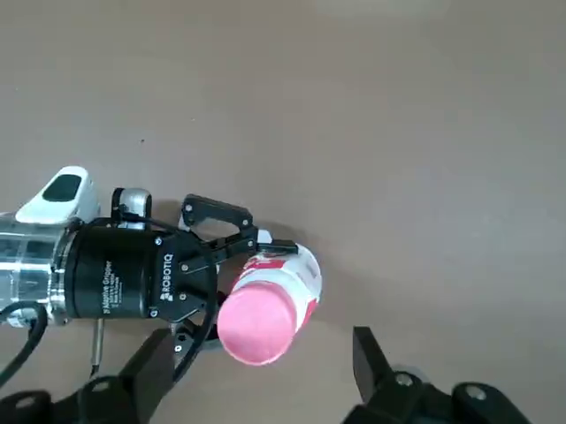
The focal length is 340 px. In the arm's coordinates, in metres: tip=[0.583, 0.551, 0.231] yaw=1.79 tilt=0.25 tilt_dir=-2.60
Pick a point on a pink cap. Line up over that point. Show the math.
Pink cap: at (256, 324)
Where the gripper would land: (273, 320)
Offset right in the picture ≈ -0.009 m
Offset up in the picture ≈ -0.002 m
Picture right, in the arm's axes = (cos(yaw), sin(yaw)) = (cos(1.79), sin(1.79)) = (-0.217, 0.976)
Picture up, in the arm's axes = (-sin(yaw), cos(yaw)) = (-0.976, -0.217)
Move = offset right × picture right + offset up × picture up = -0.009 × (-0.217, 0.976) + (-0.002) × (-0.976, -0.217) = (0.004, -0.008) m
Target = tip + move = (0.583, 0.551) + (0.004, -0.008) = (0.587, 0.543) m
Distance to move = √(0.004² + (-0.008)²) = 0.009 m
Lined up to begin with (within 0.02 m)? 0.009 < 0.02, so yes
